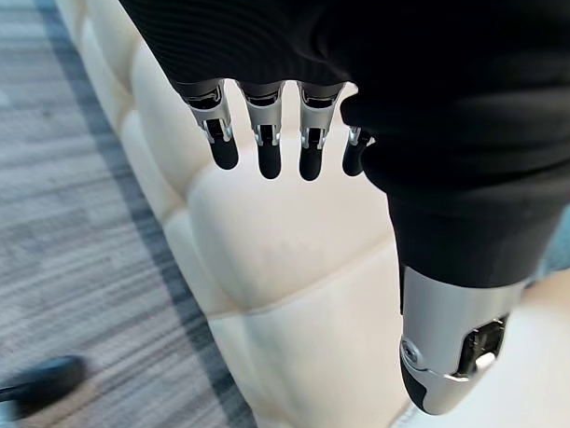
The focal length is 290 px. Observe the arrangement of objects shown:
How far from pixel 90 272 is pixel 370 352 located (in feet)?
1.684

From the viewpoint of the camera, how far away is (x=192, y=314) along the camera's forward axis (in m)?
0.602

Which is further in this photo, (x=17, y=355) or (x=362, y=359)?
(x=17, y=355)

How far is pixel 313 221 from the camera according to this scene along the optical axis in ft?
1.056

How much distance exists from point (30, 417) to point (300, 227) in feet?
1.637

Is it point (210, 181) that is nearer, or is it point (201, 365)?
point (210, 181)

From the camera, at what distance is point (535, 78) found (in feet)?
0.132

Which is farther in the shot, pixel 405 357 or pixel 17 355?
pixel 17 355

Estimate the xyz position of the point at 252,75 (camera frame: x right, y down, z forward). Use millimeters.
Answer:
(-9, -37, 81)

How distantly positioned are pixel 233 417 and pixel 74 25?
890 mm

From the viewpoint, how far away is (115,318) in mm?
533

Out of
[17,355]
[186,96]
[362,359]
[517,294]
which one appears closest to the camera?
[517,294]

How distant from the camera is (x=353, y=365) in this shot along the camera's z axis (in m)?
0.302

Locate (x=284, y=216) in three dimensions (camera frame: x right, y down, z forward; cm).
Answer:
(-0.1, 0.3, 31.8)

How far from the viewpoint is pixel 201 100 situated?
0.126 metres

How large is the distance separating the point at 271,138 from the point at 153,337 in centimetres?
53.2

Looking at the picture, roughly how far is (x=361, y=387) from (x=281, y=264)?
15.5 cm

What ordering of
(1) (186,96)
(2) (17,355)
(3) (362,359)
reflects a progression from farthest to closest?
(2) (17,355) > (3) (362,359) > (1) (186,96)

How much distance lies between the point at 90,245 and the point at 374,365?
544mm

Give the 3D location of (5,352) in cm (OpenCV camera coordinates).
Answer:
(-42.8, 21.3, 43.5)

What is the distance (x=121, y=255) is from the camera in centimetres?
58.1

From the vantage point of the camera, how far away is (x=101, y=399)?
47.3 cm

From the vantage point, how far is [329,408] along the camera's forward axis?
0.307m
